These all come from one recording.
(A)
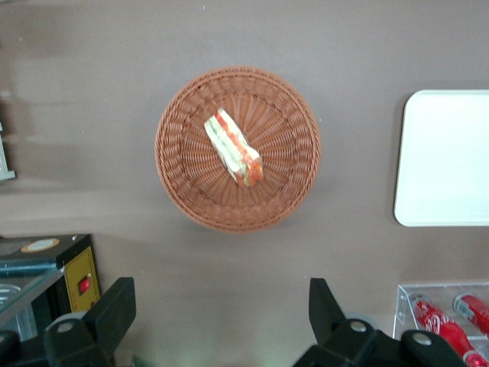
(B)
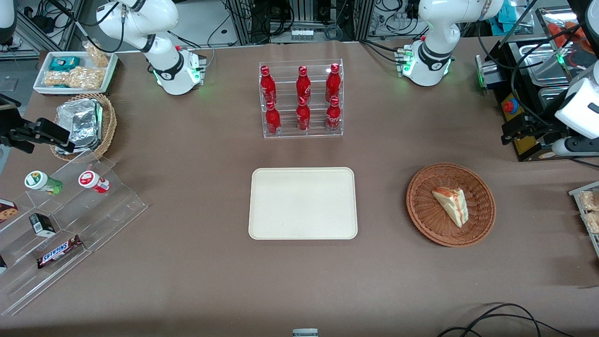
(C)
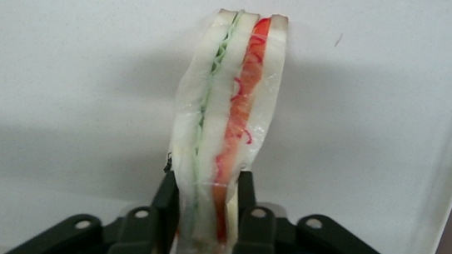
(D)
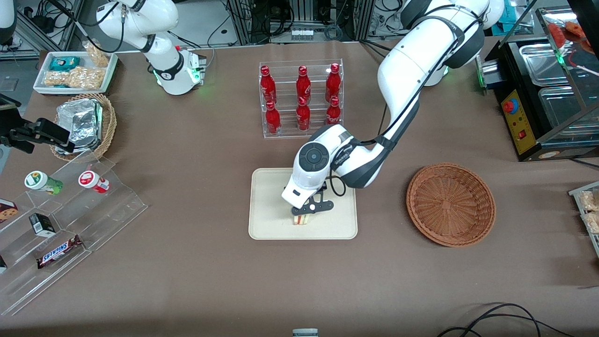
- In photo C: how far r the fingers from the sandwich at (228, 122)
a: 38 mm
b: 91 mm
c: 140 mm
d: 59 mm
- a
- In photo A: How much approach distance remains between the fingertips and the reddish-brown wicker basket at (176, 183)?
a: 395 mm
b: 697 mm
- a
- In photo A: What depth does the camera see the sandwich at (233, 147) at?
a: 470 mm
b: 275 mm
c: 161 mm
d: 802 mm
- a
